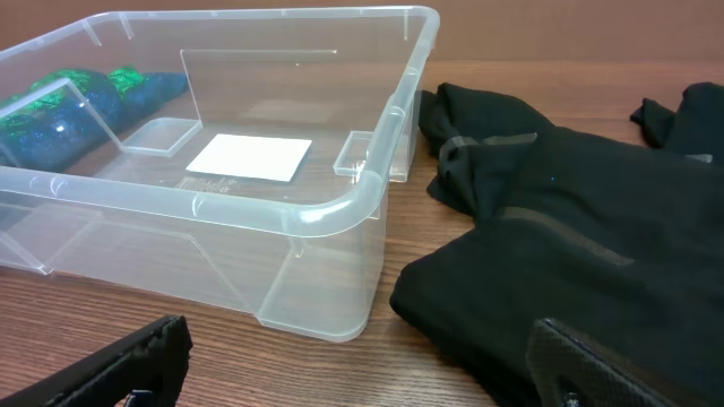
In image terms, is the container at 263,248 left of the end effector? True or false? true
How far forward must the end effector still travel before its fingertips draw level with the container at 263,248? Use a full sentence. The gripper's remaining advance to be level with the container at 263,248 is 0.086 m.
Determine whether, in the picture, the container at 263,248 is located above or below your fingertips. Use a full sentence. The container at 263,248 appears above the fingertips in the picture.
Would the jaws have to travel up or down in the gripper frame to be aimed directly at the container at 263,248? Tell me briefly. It's down in the gripper's frame.
